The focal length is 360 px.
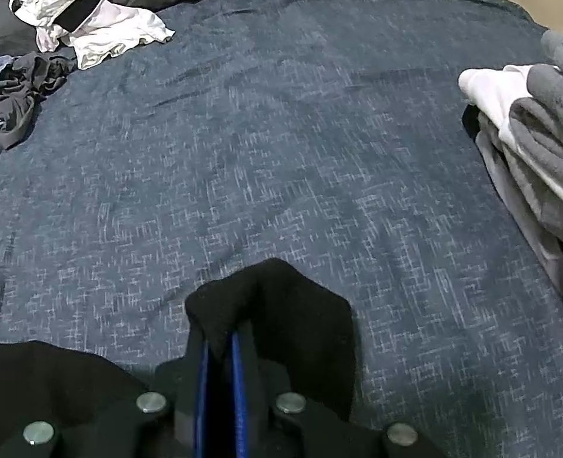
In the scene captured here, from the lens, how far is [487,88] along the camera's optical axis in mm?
271

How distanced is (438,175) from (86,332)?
34.4 centimetres

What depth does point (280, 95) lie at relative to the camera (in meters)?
0.411

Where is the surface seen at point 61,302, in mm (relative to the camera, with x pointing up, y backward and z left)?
(-65, -271, 191)

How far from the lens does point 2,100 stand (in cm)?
43.4

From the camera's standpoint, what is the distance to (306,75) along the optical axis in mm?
430

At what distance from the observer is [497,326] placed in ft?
0.751

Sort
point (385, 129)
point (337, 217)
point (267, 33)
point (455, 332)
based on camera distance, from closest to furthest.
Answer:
point (455, 332) → point (337, 217) → point (385, 129) → point (267, 33)

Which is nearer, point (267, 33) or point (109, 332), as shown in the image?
point (109, 332)

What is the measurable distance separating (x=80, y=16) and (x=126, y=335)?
0.681 m

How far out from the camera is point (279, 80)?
0.430m

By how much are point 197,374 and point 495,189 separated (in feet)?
1.077

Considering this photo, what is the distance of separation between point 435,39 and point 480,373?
47.3 cm

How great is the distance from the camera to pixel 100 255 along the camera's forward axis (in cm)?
29.8

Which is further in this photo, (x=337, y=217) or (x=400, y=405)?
(x=337, y=217)

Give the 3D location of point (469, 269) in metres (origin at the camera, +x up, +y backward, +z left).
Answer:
(-0.030, -0.260, -0.152)

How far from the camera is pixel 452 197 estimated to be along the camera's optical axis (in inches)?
11.93

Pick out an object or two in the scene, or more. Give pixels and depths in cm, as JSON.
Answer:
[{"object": "crumpled white-and-black garment", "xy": [79, 7], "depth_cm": 56.3}, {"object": "bedspread", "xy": [220, 131], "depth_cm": 38.1}]
